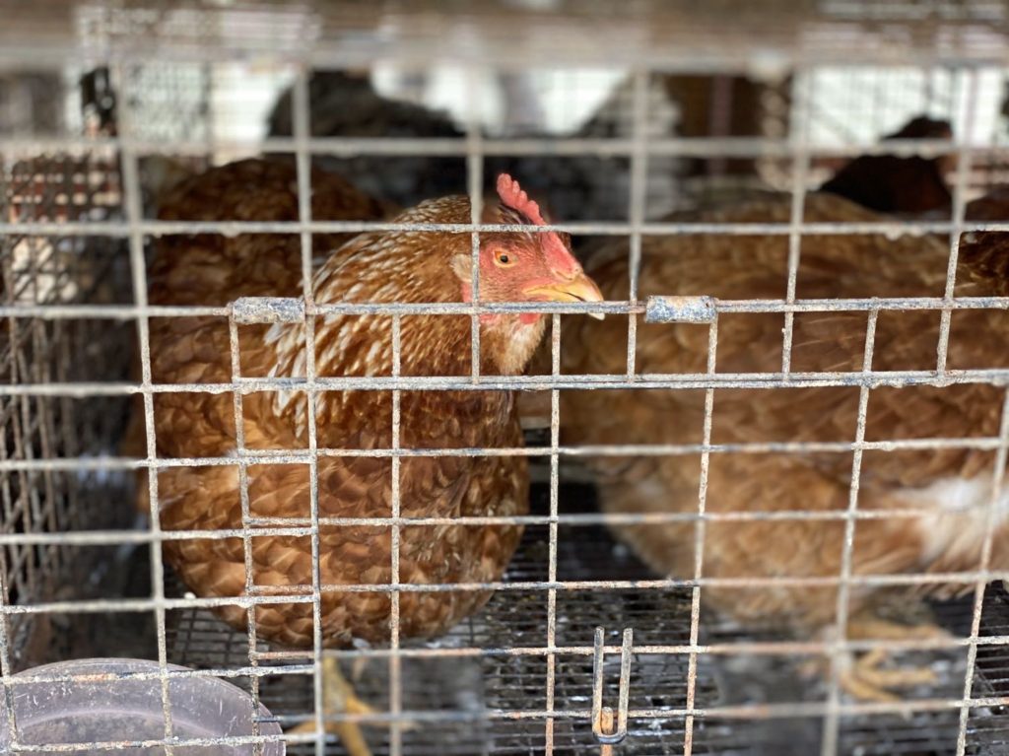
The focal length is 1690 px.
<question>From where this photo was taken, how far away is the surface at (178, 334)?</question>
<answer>around 71.0 cm</answer>
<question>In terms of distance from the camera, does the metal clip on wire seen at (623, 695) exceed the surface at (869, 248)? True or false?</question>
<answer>false</answer>
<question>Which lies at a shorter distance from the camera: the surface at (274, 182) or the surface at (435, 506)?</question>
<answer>the surface at (435, 506)</answer>
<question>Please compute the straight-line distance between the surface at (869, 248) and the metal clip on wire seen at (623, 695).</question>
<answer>around 29.1 cm</answer>
